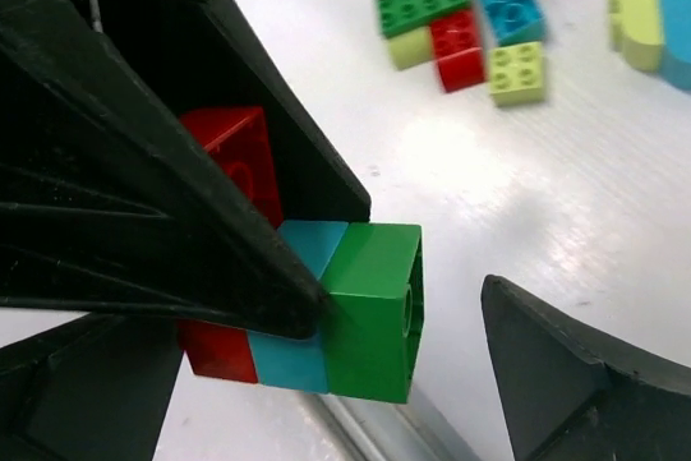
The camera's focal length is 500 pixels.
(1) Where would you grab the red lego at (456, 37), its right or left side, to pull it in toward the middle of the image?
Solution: Left
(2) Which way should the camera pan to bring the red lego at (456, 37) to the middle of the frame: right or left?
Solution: Right
